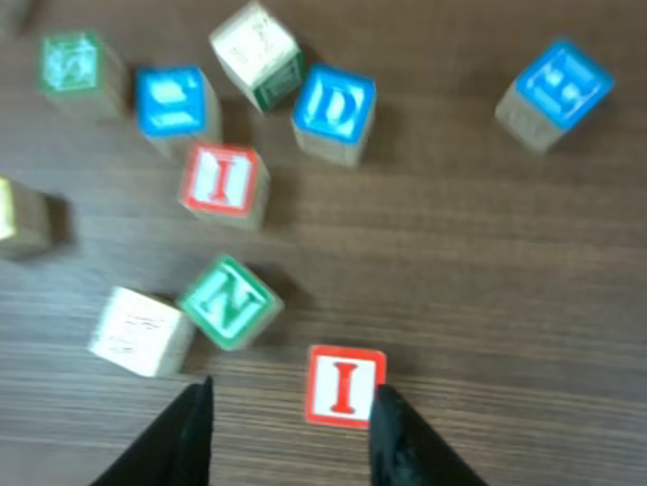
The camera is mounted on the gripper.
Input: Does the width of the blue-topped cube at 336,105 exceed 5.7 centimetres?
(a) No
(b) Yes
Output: a
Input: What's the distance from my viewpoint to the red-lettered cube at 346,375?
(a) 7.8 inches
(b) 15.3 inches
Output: a
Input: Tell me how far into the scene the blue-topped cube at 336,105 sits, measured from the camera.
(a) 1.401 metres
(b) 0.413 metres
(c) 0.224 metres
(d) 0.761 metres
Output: c
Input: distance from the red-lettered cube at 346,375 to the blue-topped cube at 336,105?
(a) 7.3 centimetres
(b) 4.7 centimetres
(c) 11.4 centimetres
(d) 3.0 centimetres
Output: c
